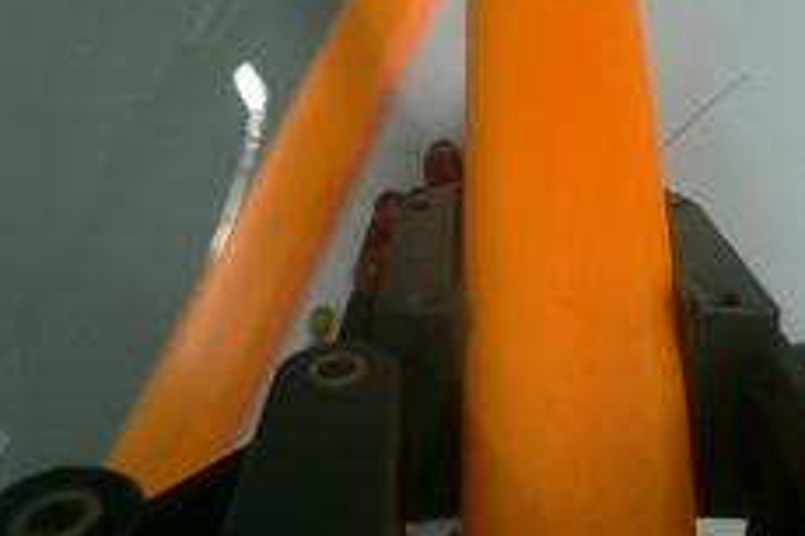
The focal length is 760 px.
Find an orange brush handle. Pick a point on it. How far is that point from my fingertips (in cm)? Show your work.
Where the fingertips would meet: pixel (535, 250), depth ≈ 11.2 cm
Orange brush handle: pixel (582, 534), depth ≈ 7.0 cm
Forward = object depth - fingertip depth = 7.0 - 11.2 = -4.2 cm
Right of the fingertips ≈ 0.1 cm
Down from the fingertips ≈ 2.4 cm
Total distance = sqrt(forward^2 + right^2 + down^2) = sqrt((-4.2)^2 + 0.1^2 + 2.4^2) = 4.8 cm
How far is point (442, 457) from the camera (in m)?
0.080
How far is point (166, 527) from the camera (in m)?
0.063
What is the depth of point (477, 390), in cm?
7.8
